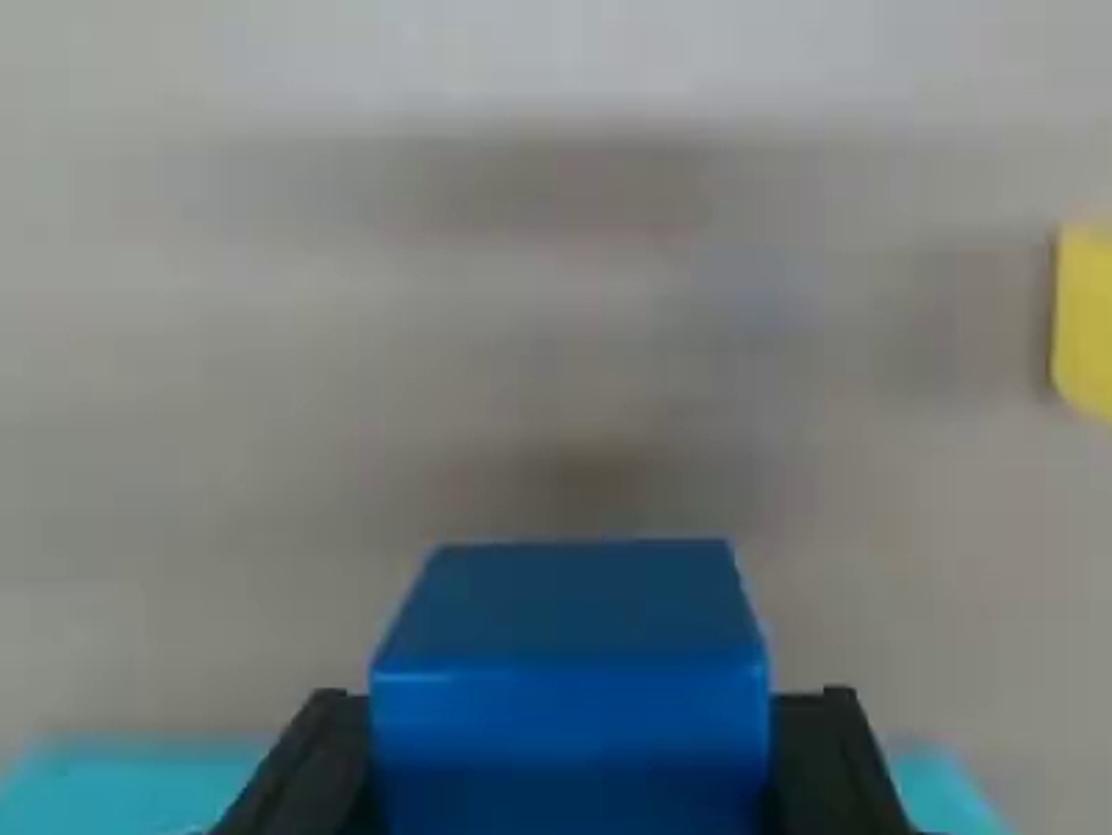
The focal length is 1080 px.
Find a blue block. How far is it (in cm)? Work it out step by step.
Position in the image: (567, 767)
Endpoints: (379, 784), (767, 769)
Apparent size = √((767 − 379)² + (784 − 769)²) = 388 px
Physical size ≈ 4.3 cm
Distance from the camera = focal length × physical size / apparent size = 1080 × 4.3 / 388 = 12.0 cm
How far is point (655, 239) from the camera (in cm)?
30.0
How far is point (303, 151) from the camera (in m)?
0.288
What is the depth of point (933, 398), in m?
0.316
